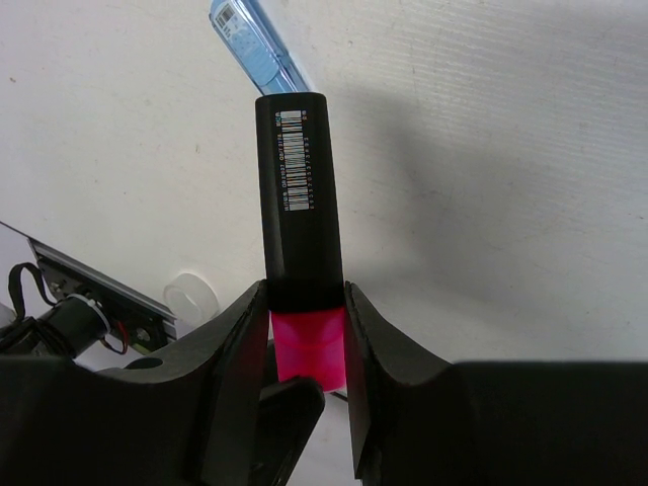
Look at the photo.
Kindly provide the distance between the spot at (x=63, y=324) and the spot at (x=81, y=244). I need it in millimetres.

Just about 91 mm.

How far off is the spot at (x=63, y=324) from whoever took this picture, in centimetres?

It's roughly 43.6 cm from the lens.

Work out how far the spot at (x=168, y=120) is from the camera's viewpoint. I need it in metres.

Maybe 0.283 m.

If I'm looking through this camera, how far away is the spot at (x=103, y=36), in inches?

I'd say 10.5 in.

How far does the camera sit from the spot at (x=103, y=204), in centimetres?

That's 37.8 cm.

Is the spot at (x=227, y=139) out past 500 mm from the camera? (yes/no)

no

